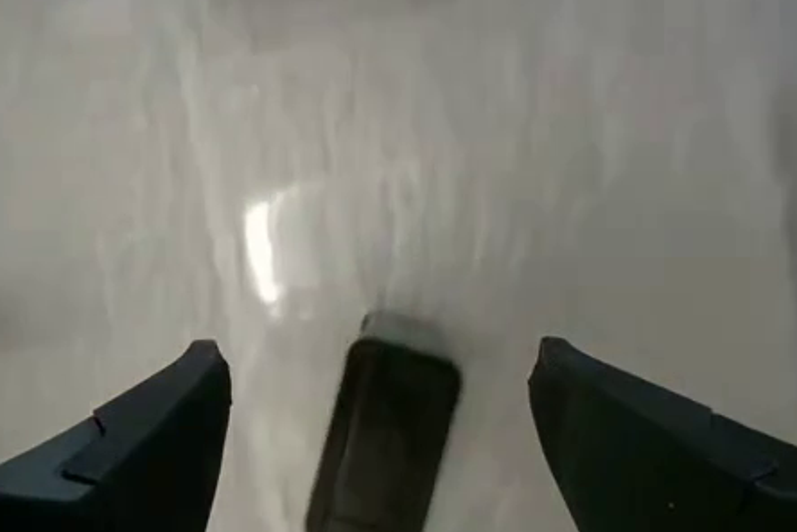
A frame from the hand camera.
Prompt: How far ahead along the tool axis is the dark tin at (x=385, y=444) from the TCP? Tell me briefly.
Response: Something like 72 mm.

Prompt: For the dark tin, give the up-or-down offset from the gripper's boresight in the wrist image. Tell me briefly.
Response: About 70 mm down.

Prompt: How far is the dark tin laterally from where the fingertips are? Tell me briefly.
Response: My estimate is 11 mm right.

